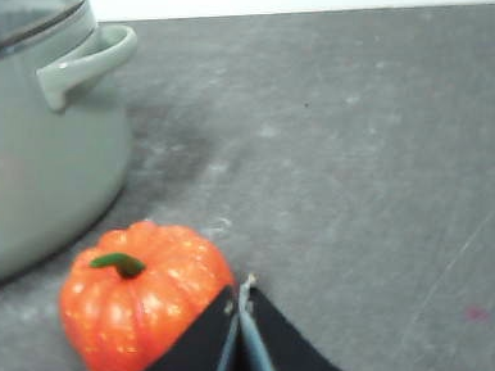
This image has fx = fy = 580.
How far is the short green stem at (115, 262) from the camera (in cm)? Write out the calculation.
Real size ≈ 2.1 cm
Edges: (98, 257), (141, 271)
Size in pixels = √((141 − 98)² + (271 − 257)²) = 45 px
Depth = focal length × real size / size in pixels = 580 × 2.1 / 45 = 27.1 cm
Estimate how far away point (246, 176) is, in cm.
42.8
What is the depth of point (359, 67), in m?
0.577
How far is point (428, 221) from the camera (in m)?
0.351
